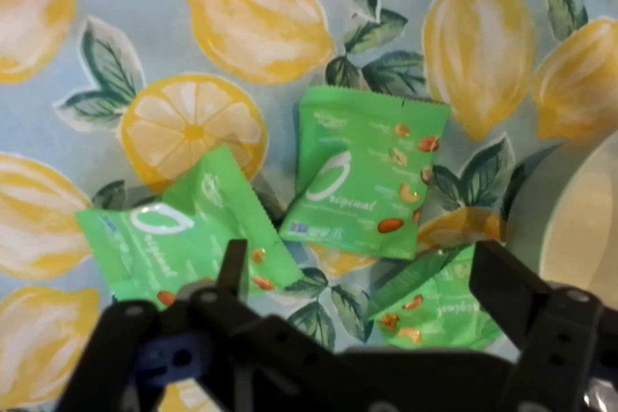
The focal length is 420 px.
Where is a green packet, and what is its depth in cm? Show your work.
Pixel: (369, 132)
Endpoints: (350, 250), (376, 94)
Apparent span = √((376 - 350)² + (250 - 94)²) = 158 px
Real span ≈ 9.0 cm
Distance = focal length × real span / apparent span = 420 × 9.0 / 158 = 23.9 cm
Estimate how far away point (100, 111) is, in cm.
23.1
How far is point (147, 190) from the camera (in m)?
0.241
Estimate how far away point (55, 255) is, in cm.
24.3
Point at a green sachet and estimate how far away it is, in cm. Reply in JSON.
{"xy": [428, 313], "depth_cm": 23.4}
